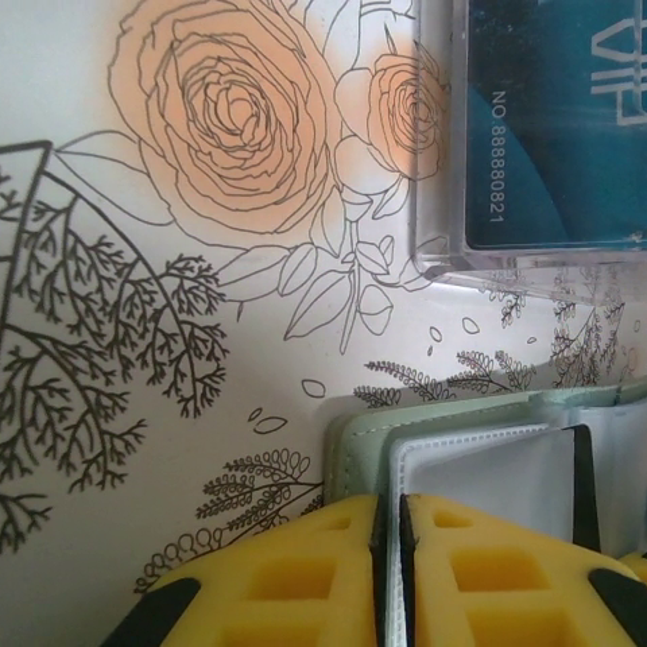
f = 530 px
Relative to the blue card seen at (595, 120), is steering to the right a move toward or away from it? toward
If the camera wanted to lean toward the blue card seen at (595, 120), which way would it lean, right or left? right
